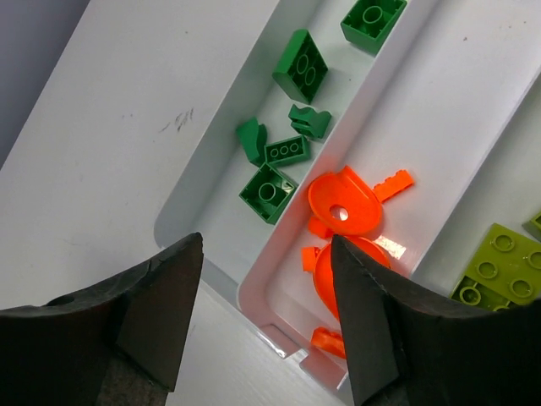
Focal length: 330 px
* **the white tray near column 468, row 71 separation from fingertips (cm):** 17.2
